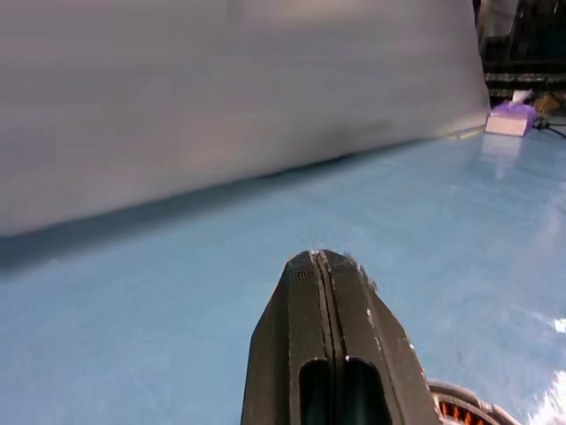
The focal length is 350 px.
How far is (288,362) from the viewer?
2.45 inches

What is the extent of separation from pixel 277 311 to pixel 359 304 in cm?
1.8

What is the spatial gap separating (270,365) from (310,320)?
0.012 metres

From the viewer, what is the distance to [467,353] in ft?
0.955

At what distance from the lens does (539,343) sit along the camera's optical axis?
29.6 centimetres

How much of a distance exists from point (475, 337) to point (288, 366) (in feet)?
1.010

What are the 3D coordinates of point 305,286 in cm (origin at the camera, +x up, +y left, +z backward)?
(-1.6, -0.5, -7.9)

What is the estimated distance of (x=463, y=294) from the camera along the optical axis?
358 mm

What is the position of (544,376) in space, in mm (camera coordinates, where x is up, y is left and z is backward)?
(-124, -202, -267)

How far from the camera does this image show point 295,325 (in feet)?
0.226

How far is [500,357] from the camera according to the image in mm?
286

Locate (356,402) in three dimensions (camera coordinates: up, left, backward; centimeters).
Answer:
(-3.4, -1.3, -6.4)

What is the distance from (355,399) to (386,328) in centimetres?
1.5

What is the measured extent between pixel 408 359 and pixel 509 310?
1.119 ft

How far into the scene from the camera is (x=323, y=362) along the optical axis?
6.3cm

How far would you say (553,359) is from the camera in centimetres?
28.2

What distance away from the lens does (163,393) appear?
263mm
